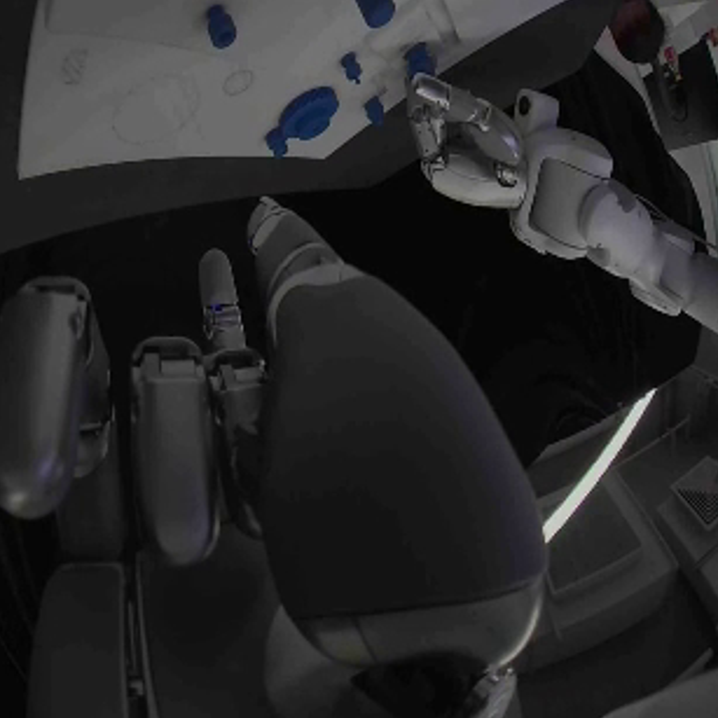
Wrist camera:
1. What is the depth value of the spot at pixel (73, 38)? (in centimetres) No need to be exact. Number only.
7
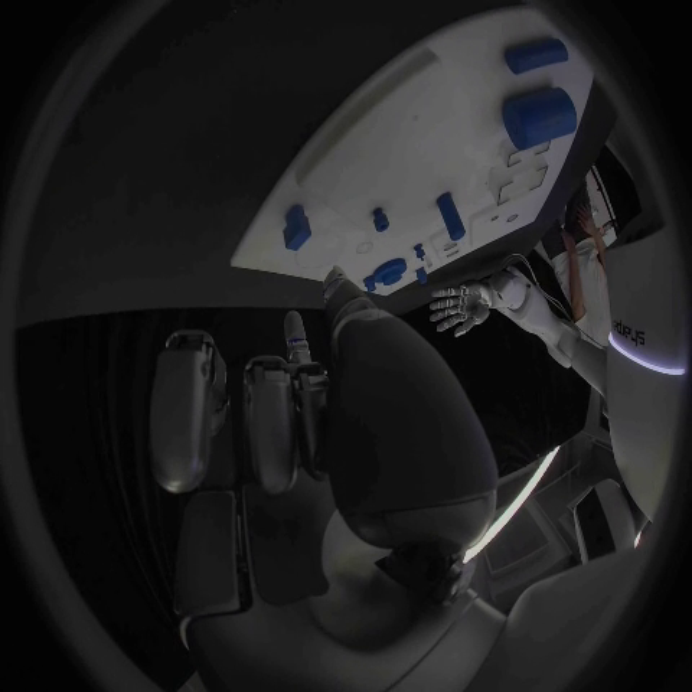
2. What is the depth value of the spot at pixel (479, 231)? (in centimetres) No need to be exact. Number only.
25
